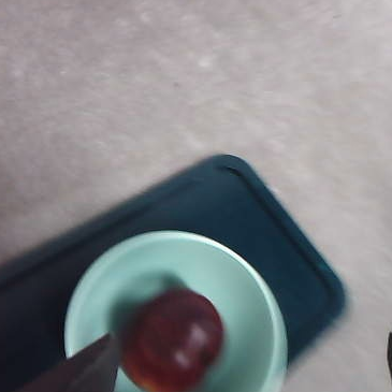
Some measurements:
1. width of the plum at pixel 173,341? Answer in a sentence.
It measures about 5.8 cm.
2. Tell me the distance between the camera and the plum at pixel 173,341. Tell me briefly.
Approximately 28.6 cm.
